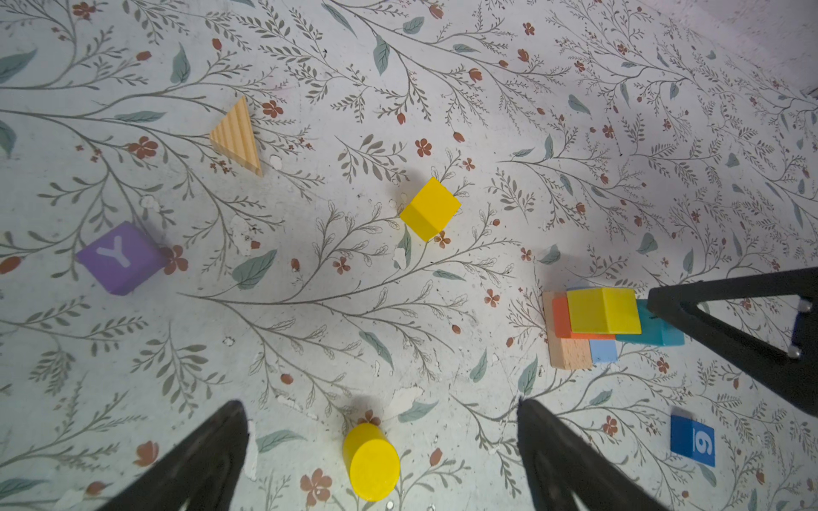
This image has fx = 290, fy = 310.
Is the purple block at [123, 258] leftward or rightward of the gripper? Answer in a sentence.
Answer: Measured against the claw, the purple block at [123, 258] lies left.
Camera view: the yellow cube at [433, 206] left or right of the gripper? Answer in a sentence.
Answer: To center on the yellow cube at [433, 206], the arm must translate right.
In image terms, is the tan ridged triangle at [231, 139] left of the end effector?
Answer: Yes
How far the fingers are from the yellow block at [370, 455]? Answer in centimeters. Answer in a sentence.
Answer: The gap from the gripper tips to the yellow block at [370, 455] is around 9.3 centimeters.
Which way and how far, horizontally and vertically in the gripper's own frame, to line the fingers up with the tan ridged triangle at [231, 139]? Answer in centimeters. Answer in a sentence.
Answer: The alignment correction needed for the tan ridged triangle at [231, 139] in the gripper's own frame is 10.4 centimeters left and 6.4 centimeters up.
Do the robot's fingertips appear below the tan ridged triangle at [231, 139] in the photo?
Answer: Yes.
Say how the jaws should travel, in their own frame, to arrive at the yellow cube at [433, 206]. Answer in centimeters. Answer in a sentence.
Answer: In the end effector's own frame, reaching the yellow cube at [433, 206] takes a move of 3.7 centimeters right, 2.1 centimeters up and 14.3 centimeters forward.
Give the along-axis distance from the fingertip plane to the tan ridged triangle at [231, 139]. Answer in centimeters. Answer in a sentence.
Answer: Depth-wise, along the approach, the tan ridged triangle at [231, 139] lies in front of the fingers by 15.1 centimeters.
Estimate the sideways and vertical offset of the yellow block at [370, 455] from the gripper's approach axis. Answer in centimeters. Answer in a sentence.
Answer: The in-plane displacement from the gripper axis to the yellow block at [370, 455] amounts to 0.7 centimeters left and 8.5 centimeters down.
